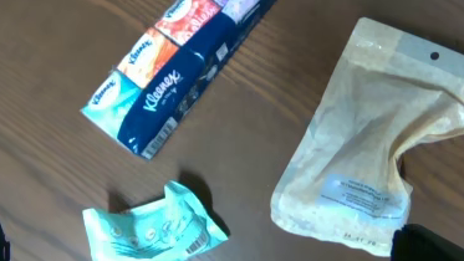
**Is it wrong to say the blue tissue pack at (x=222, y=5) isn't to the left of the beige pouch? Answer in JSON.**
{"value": "yes"}

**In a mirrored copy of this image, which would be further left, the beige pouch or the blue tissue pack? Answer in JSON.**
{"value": "the beige pouch"}

